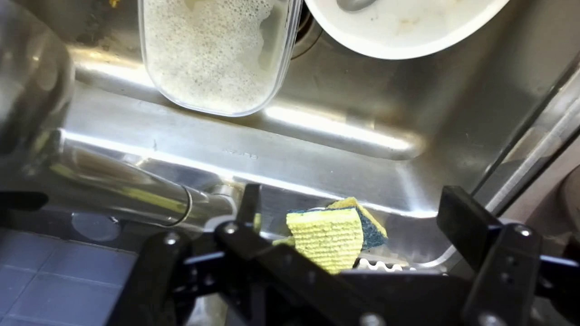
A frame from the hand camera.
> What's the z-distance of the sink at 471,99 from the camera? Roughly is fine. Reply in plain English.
The sink at 471,99 is at a depth of 0.36m.
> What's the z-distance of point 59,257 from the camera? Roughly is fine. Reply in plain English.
Point 59,257 is at a depth of 0.38m.
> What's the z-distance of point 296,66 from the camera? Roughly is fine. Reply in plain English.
Point 296,66 is at a depth of 0.40m.
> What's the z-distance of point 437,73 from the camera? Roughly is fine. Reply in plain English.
Point 437,73 is at a depth of 0.39m.
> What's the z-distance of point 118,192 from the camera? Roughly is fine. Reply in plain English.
Point 118,192 is at a depth of 0.17m.
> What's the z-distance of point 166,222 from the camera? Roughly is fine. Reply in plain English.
Point 166,222 is at a depth of 0.22m.
